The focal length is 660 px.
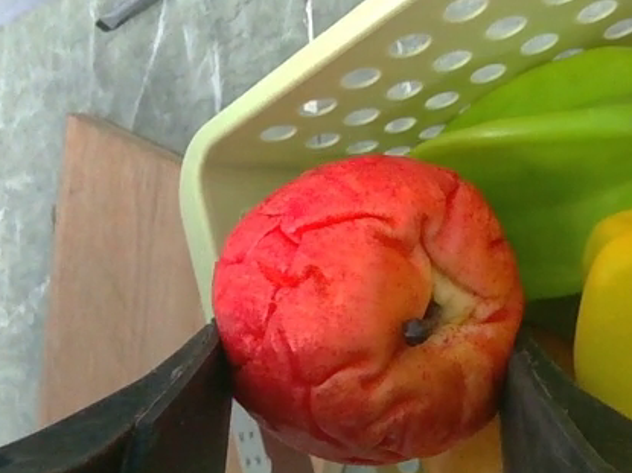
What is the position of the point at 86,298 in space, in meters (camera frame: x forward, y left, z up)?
(0.365, 0.120, -0.033)

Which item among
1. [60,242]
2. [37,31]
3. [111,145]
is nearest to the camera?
[111,145]

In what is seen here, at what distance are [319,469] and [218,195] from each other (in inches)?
5.14

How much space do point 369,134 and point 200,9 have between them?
0.161 m

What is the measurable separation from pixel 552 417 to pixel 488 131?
6.6cm

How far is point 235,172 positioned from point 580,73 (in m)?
0.088

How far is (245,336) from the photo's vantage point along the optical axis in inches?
4.71

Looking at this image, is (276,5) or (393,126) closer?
(393,126)

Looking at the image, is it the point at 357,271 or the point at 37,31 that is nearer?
the point at 357,271

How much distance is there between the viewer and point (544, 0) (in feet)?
0.424

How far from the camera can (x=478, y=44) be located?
14.1cm

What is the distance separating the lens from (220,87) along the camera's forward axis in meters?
0.296

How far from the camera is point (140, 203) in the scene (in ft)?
1.059

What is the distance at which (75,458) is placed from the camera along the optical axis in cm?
7.7

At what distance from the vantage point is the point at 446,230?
0.391 ft

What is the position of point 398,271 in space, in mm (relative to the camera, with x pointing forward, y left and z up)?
(114, -15, -6)

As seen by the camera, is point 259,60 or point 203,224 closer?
point 203,224

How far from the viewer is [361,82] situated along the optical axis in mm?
149

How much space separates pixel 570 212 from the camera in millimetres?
134

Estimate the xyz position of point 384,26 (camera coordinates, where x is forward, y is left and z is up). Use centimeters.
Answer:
(13.0, -1.4, 4.1)

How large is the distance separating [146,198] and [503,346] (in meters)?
0.232

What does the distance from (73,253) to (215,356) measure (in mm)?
271

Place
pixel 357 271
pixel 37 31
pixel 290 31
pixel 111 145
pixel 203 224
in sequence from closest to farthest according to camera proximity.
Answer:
pixel 357 271, pixel 203 224, pixel 290 31, pixel 111 145, pixel 37 31
